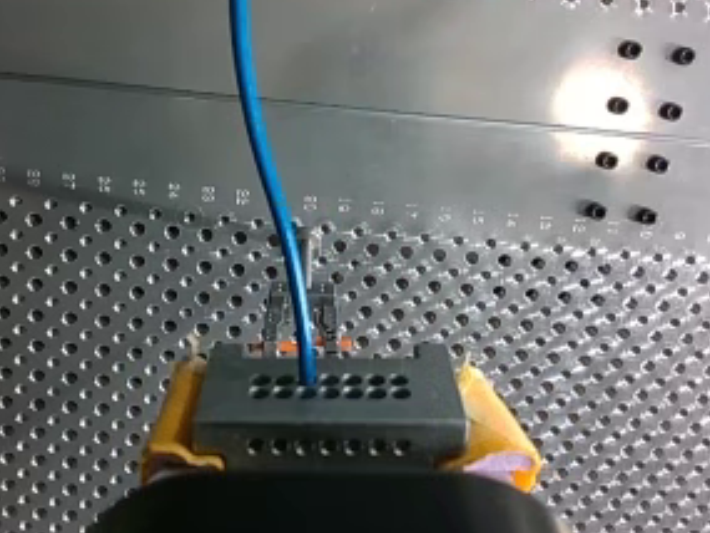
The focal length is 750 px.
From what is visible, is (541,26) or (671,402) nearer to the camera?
(541,26)

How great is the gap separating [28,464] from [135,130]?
0.754 feet

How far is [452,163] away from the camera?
0.437 meters

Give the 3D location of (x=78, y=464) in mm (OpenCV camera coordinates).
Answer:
(-180, 129, 478)

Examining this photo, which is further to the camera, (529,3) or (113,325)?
(113,325)

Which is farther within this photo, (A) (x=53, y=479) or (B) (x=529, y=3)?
(A) (x=53, y=479)

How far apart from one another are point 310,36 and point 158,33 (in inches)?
3.25

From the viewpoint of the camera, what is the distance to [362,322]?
46.2 centimetres

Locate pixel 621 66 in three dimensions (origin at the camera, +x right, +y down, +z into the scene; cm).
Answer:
(14.7, -11.1, 42.7)

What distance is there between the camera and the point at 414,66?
0.420 m

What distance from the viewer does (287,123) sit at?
425 mm

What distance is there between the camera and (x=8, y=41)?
1.325 ft

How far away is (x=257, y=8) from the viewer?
407 millimetres

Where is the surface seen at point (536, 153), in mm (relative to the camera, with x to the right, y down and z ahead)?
(104, -65, 438)

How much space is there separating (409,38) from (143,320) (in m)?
0.227

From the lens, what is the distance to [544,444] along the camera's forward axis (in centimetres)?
49.4

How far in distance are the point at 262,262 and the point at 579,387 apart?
217mm

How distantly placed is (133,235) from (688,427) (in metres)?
0.372

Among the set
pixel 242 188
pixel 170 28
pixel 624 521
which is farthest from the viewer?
pixel 624 521

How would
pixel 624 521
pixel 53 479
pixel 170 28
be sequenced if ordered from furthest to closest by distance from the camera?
pixel 624 521, pixel 53 479, pixel 170 28

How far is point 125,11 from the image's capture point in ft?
1.322

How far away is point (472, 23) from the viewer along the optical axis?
1.364ft

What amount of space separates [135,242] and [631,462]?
1.139 ft
